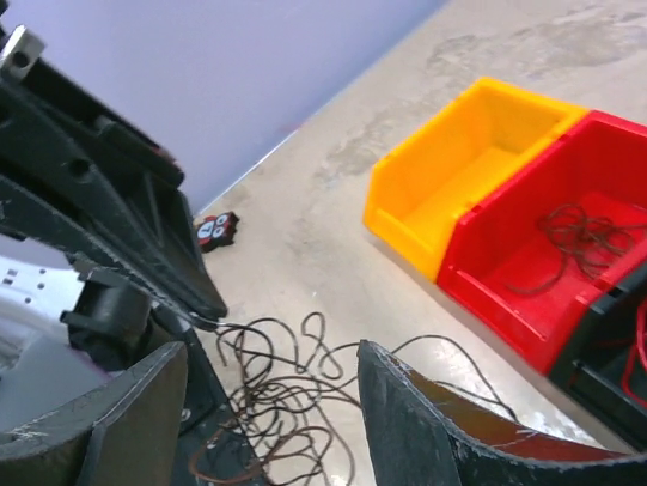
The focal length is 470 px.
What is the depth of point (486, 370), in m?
0.38
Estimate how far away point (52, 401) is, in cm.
64.9
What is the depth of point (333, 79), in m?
0.77
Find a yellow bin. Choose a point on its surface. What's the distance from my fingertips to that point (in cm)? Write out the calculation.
Where the fingertips would meet: at (269, 351), depth ≈ 14.9 cm
Yellow bin: at (496, 126), depth ≈ 47.6 cm
Ahead = object depth - fingertip depth = 47.6 - 14.9 = 32.7 cm
Right of the fingertips ≈ 22.9 cm
Down from the fingertips ≈ -19.0 cm
Straight-line distance = √(ahead² + right² + down²) = √(32.7² + 22.9² + (-19.0)²) = 44.2 cm
